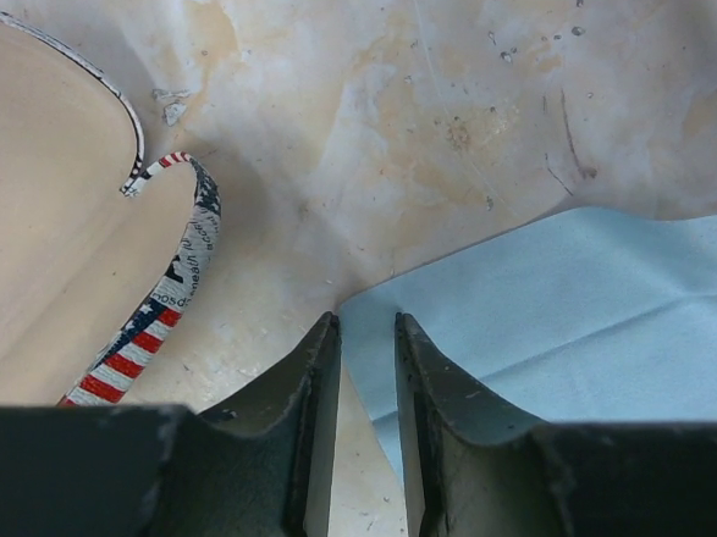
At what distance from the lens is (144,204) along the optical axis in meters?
0.145

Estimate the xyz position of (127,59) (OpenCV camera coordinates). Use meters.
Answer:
(-0.071, -0.064, 0.145)

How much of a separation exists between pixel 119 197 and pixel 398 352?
0.095 meters

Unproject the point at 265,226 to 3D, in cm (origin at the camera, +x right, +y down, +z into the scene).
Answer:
(-2.9, -1.3, 15.0)

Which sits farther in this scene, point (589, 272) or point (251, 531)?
point (589, 272)

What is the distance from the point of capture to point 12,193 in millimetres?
153

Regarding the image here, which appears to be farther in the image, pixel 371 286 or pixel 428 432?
pixel 371 286

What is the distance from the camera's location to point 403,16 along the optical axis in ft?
0.451

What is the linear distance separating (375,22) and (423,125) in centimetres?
3.3

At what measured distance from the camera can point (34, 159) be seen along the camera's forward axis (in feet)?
0.481

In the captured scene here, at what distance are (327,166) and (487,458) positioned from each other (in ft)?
0.376

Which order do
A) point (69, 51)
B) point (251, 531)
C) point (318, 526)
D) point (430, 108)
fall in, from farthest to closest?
point (430, 108) > point (69, 51) > point (318, 526) > point (251, 531)

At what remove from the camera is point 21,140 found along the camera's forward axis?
0.141 metres

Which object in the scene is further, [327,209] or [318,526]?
[327,209]

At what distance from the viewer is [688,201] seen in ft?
0.457

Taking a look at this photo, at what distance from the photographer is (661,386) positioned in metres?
0.148

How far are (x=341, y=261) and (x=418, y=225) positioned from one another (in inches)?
1.04

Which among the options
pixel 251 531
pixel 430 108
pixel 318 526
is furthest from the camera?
pixel 430 108

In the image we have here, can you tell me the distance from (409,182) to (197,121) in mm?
68

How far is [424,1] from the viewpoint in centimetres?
13.6

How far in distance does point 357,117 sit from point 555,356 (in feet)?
0.317

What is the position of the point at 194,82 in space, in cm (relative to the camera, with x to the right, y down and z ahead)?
(-5.0, -5.7, 14.5)

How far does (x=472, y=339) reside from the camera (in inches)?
5.93
